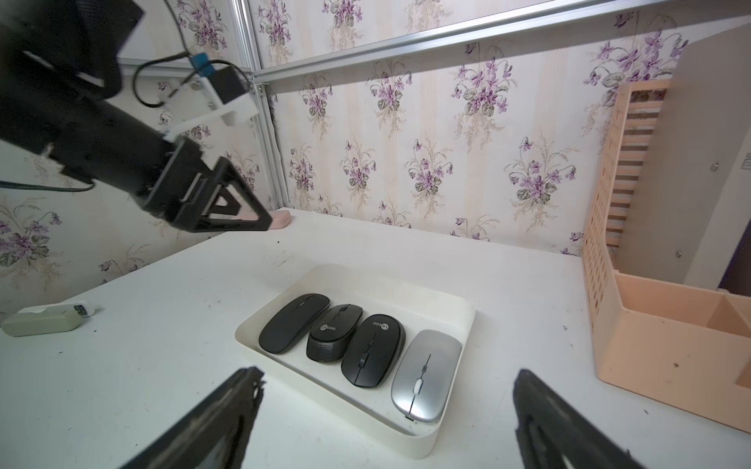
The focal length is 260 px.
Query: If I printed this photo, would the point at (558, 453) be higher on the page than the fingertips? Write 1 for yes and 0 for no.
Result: 0
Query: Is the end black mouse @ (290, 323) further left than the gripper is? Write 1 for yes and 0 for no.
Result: 1
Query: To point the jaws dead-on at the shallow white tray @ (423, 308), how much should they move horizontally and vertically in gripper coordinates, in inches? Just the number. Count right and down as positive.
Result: [2.6, 7.0]
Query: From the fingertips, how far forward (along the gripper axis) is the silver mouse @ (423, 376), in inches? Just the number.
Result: 4.9
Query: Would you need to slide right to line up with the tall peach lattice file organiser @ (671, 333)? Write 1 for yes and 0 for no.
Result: 1
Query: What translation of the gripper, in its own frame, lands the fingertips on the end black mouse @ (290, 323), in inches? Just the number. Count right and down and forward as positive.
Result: [-4.9, 7.3, 8.5]
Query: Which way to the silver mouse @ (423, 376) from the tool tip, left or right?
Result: right
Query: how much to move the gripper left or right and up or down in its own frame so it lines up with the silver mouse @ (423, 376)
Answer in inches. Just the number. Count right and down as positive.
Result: [1.9, 6.4]
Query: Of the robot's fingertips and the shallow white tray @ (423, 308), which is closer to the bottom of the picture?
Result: the robot's fingertips
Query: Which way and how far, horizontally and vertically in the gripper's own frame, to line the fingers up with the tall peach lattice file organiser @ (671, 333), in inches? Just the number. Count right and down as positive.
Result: [10.0, 3.4]
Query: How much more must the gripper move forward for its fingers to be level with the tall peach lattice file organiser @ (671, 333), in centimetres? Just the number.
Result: 10.7
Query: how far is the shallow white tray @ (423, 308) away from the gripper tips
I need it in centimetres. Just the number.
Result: 30.6
